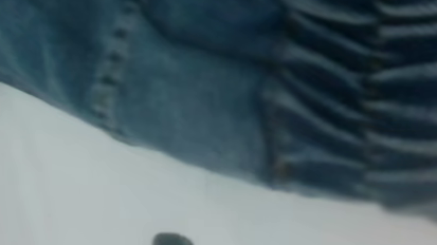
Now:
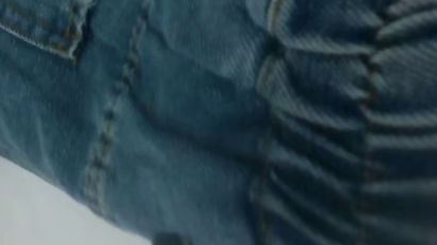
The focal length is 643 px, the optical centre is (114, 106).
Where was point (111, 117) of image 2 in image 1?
[122, 35]
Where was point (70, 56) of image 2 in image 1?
out of view
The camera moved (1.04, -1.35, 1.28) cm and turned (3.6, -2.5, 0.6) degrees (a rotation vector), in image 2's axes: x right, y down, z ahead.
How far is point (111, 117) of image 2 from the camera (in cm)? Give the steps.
Same point in image 1: (122, 35)
Lens distortion: small
Without the rotation = (122, 35) rotated by (-3.6, 2.5, -0.6) degrees = (149, 75)
Disparity in y = 75 - 117 = -42 px
Pixels from centre = 75 - 106 = -31 px
Depth = (focal length * move down - pixels from centre * move ahead) / disparity = (643 * (-1.35) - (-31) * 1.28) / (-42) = (-868.05 - (-39.68)) / (-42) = -828.37 / (-42) = 19.7 cm
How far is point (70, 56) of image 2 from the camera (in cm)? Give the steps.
Same point in image 1: out of view, so can't triangulate
Estimated depth: about 22.1 cm
